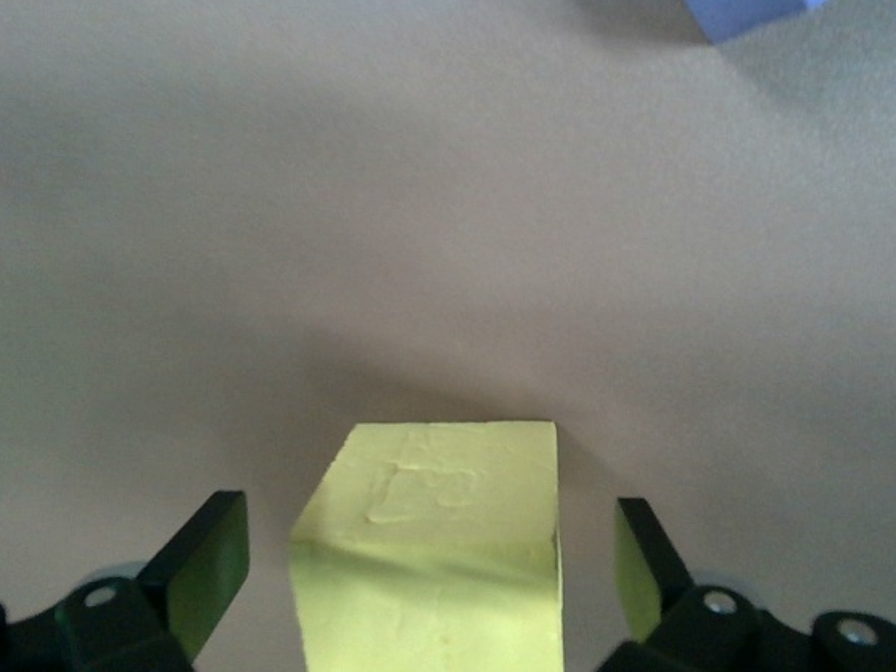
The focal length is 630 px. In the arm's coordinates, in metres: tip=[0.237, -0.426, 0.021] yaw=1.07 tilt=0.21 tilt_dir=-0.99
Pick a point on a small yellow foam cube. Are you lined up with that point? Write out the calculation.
Small yellow foam cube: at (430, 553)
Going straight down, the gripper lands at: (432, 528)
Offset right in the picture ≈ 0.005 m
Offset up in the picture ≈ 0.016 m, ignoring height (the point only appears below the landing spot because of the viewpoint)
Picture right, in the arm's axes = (cos(yaw), sin(yaw)) = (cos(1.07), sin(1.07)) = (0.480, 0.877)
Picture up, in the arm's axes = (-sin(yaw), cos(yaw)) = (-0.877, 0.480)
Move = offset right * picture right + offset up * picture up = 0.005 * (0.480, 0.877) + 0.016 * (-0.877, 0.480) = (-0.012, 0.012) m
Target = tip + move = (0.237, -0.426) + (-0.012, 0.012) = (0.225, -0.414) m
Distance to move = sqrt((-0.012)^2 + 0.012^2) = 0.017 m
Lined up (within 0.02 m)? 0.017 < 0.02, so yes
